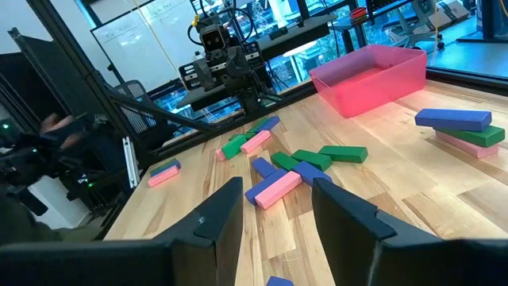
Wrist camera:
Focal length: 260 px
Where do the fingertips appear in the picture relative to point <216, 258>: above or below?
above
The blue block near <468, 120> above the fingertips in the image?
yes
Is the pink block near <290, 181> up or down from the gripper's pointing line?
down
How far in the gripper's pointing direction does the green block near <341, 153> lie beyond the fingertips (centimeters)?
27.4
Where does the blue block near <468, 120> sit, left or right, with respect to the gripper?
right
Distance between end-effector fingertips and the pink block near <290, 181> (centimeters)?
28.4
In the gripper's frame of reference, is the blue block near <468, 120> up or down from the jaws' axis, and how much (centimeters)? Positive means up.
-2.4
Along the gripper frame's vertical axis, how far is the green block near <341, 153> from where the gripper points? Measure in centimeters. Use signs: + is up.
-10.0
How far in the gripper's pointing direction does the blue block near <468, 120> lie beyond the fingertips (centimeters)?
19.3
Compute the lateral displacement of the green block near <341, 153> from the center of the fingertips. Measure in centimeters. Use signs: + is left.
-11.5
